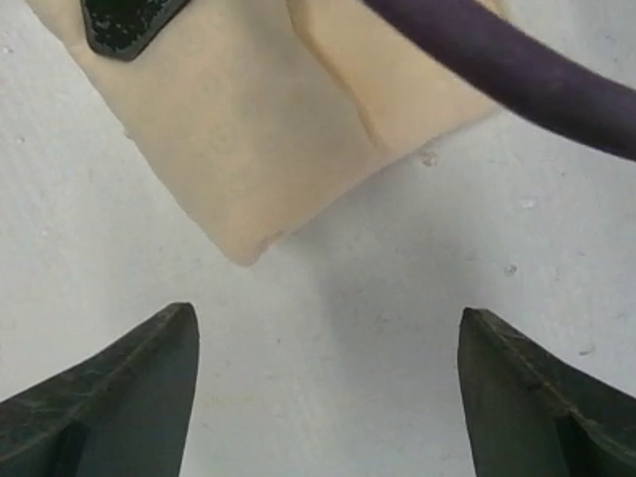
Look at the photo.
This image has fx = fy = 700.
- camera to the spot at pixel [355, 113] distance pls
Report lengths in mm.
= 183
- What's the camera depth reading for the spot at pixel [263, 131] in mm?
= 172
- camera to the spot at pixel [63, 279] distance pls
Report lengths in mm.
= 225
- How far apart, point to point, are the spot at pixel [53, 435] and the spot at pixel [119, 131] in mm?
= 143
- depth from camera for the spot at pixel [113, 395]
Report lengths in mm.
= 96
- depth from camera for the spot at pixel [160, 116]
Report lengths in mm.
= 175
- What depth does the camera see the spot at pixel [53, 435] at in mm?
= 79
